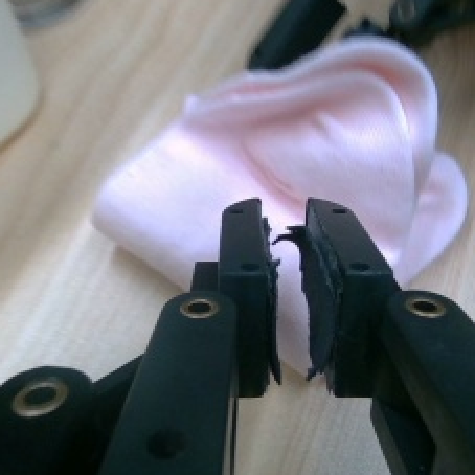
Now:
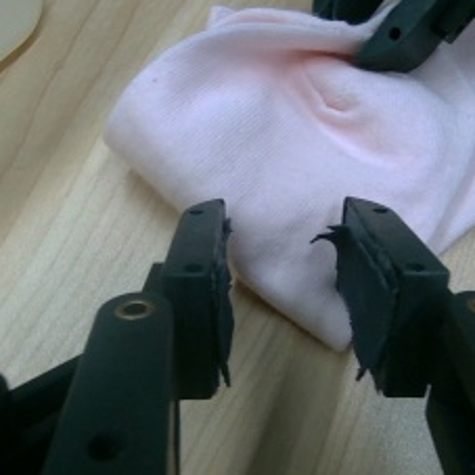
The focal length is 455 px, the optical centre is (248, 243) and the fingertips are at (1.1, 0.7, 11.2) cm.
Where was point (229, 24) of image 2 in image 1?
[205, 104]
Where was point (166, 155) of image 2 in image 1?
[146, 230]
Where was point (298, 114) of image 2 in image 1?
[258, 184]
